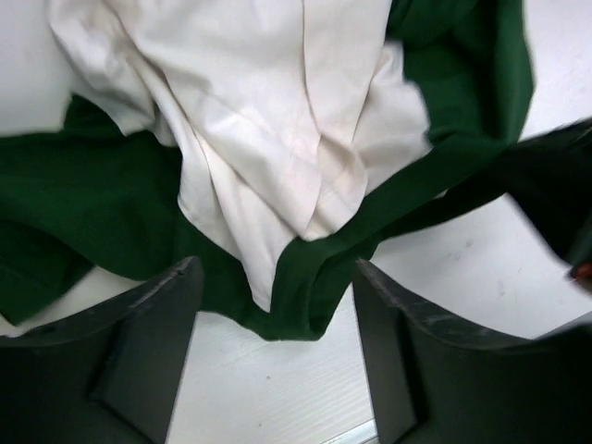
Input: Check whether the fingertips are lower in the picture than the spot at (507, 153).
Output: Yes
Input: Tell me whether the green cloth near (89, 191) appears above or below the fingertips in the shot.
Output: Above
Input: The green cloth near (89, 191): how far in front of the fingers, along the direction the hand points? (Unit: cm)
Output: Approximately 8.7 cm
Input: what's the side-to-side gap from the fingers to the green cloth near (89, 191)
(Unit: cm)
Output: Left by 12.8 cm
